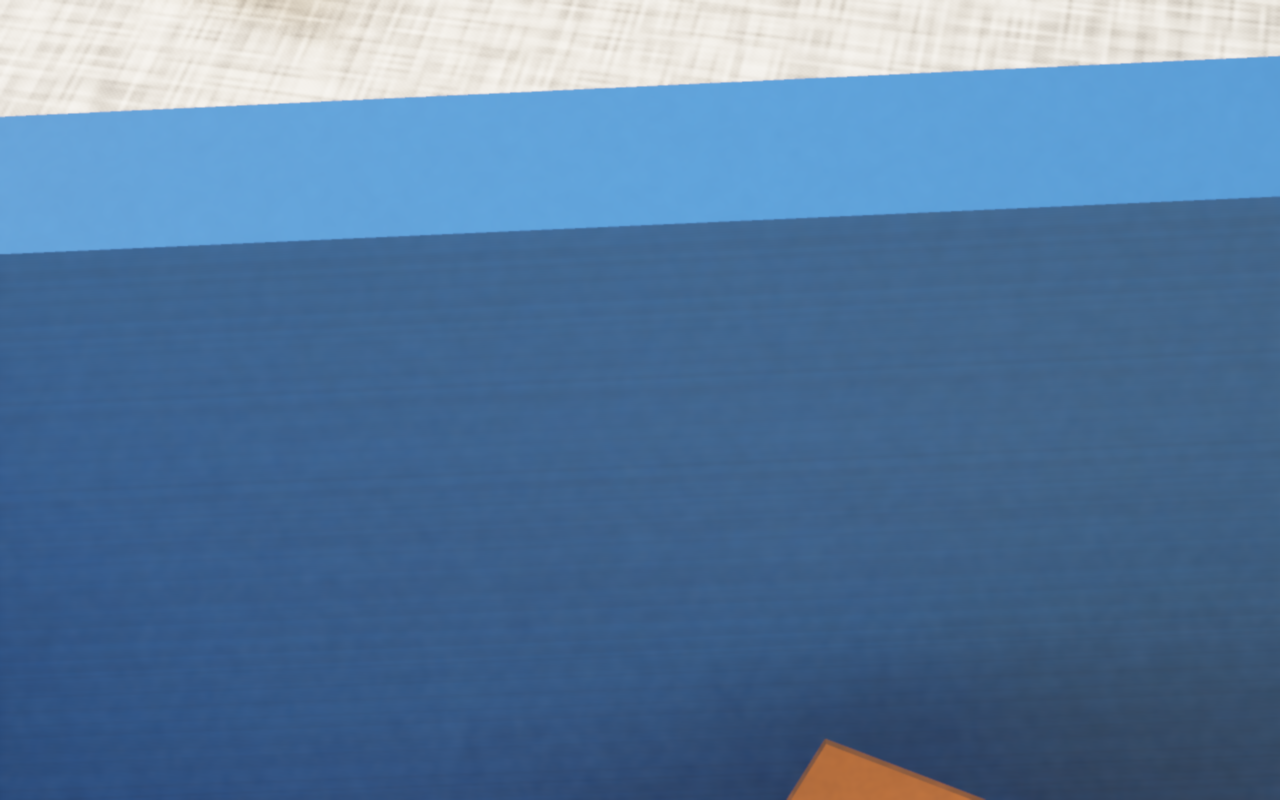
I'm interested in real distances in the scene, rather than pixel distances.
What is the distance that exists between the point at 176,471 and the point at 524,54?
241 mm

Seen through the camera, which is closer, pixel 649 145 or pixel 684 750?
pixel 649 145

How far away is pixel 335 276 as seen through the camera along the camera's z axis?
0.141m

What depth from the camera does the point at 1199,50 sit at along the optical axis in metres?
0.380

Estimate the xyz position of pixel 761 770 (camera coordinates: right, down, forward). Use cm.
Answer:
(1.1, 3.5, 19.9)

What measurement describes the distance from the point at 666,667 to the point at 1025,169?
0.063 m

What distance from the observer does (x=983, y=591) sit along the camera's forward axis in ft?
0.570

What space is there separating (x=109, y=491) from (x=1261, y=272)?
8.5 centimetres

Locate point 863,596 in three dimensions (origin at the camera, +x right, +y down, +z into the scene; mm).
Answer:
(18, 16, 174)

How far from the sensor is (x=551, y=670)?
18.3cm

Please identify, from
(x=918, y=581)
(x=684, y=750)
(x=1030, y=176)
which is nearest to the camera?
(x=1030, y=176)

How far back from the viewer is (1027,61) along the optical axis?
0.381m

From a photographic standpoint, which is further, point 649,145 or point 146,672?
point 146,672

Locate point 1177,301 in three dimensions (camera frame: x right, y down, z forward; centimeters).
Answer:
(3.6, -0.7, 14.4)

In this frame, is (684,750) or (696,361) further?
(684,750)

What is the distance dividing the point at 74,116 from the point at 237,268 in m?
0.017

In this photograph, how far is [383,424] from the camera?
6.06 inches

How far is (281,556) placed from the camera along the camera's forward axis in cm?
16.8

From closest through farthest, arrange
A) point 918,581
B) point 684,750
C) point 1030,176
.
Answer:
point 1030,176
point 918,581
point 684,750

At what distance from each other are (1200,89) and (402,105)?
0.053 meters

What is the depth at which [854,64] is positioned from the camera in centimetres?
38.3

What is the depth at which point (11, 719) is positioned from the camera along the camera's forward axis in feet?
0.620

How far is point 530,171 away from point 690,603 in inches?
1.90
